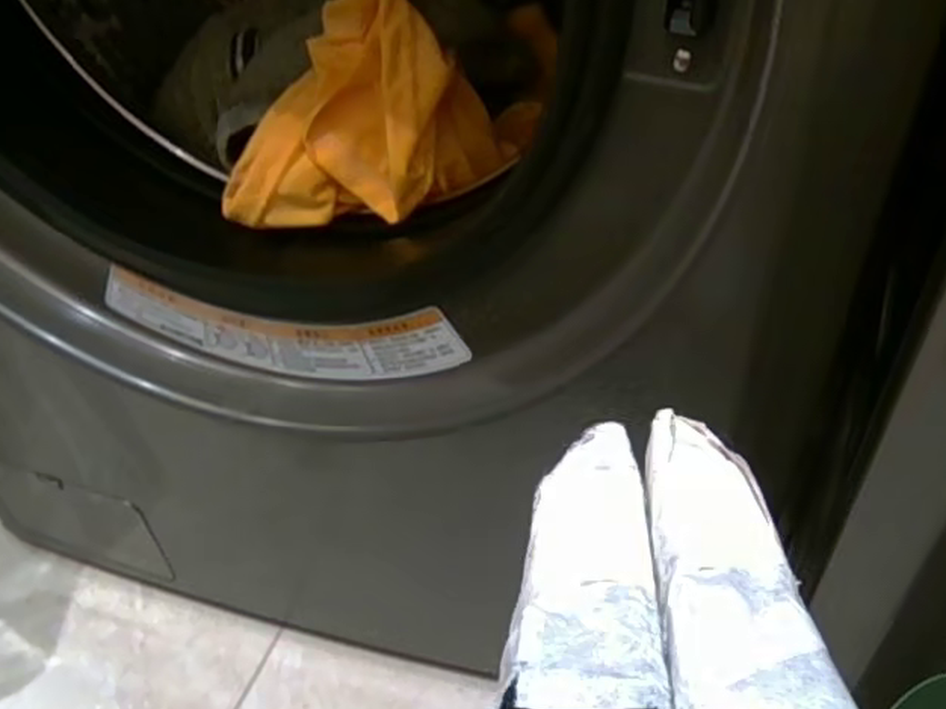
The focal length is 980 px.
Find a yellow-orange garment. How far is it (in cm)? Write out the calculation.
Position in the image: (370, 141)
Endpoints: (288, 88), (469, 189)
Apparent size = sqrt((469 - 288)**2 + (189 - 88)**2) = 207 px
Physical size ~ 12.4 cm
Distance from the camera = focal length * physical size / apparent size = 980 * 12.4 / 207 = 58.7 cm
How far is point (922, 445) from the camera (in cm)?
49.0
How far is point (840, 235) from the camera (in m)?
0.441
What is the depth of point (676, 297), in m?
0.468
